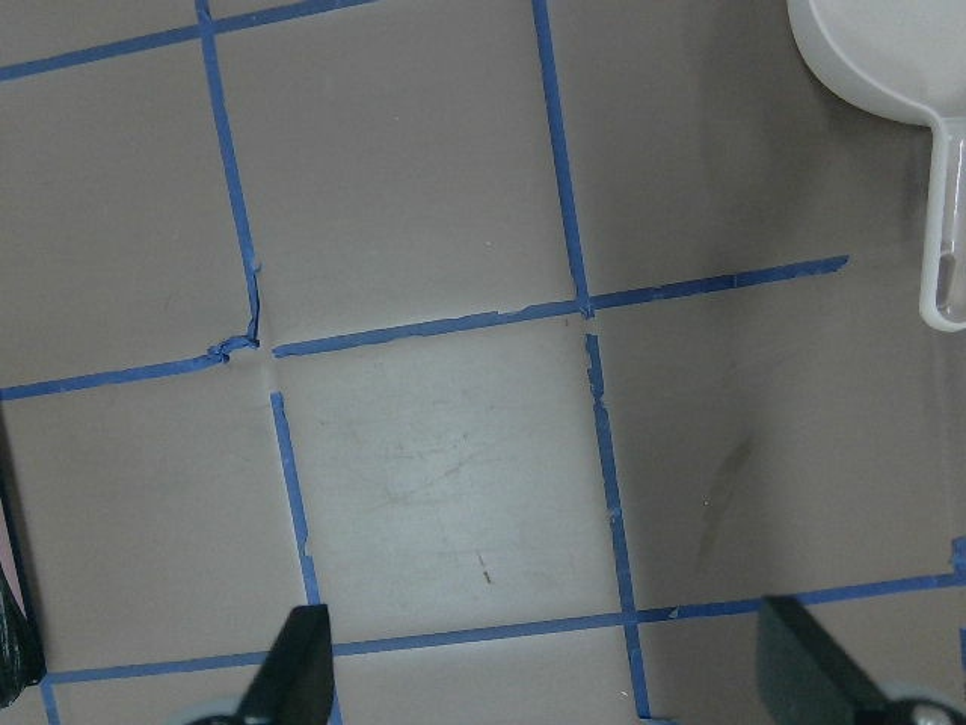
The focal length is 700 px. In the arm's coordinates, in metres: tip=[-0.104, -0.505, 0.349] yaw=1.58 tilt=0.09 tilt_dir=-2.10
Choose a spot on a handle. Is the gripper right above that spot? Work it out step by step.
Handle: at (933, 310)
Spot straight below the gripper: (546, 410)
Offset right in the image ~ 0.223 m
Offset up in the image ~ 0.067 m
Image right, in the arm's axes = (cos(yaw), sin(yaw)) = (cos(1.58), sin(1.58)) = (-0.009, 1.000)
Image up, in the arm's axes = (-sin(yaw), cos(yaw)) = (-1.000, -0.009)
Move = offset right * image right + offset up * image up = 0.223 * (-0.009, 1.000) + 0.067 * (-1.000, -0.009) = (-0.069, 0.222) m
Goal = tip + move = (-0.104, -0.505) + (-0.069, 0.222) = (-0.173, -0.283) m
Distance to move = sqrt((-0.069)**2 + 0.222**2) = 0.232 m
Lined up (within 0.02 m)? 0.232 >= 0.02, so no
